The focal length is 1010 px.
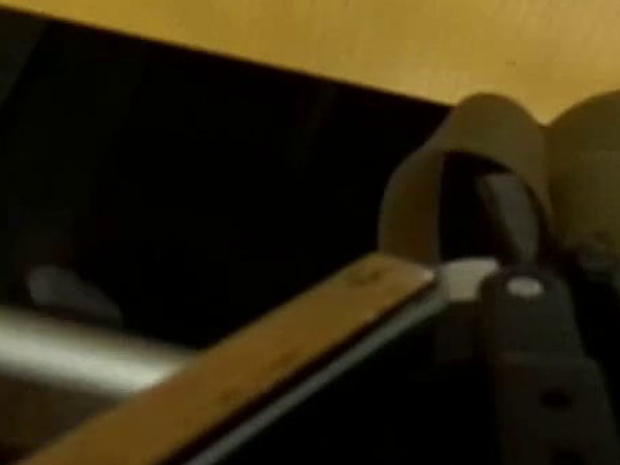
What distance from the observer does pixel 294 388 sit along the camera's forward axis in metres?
0.105

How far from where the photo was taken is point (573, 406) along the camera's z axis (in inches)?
3.71

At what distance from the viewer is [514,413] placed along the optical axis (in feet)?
0.307

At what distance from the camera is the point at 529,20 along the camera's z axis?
498 mm

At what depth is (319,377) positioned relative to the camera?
10.7 centimetres

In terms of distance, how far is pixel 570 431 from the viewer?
91 mm

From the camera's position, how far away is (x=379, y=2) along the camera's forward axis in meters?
0.512

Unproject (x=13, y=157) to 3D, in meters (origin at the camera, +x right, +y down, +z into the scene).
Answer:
(-0.255, -0.066, 0.887)

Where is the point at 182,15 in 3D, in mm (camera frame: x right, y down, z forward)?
(-70, -120, 554)

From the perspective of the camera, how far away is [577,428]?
9.1 cm

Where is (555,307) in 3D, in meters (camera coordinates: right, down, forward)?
(0.029, 0.009, 0.117)

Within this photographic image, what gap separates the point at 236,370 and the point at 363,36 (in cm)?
44.5

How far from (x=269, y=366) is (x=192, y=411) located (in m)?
0.011

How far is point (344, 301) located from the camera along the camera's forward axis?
0.400ft
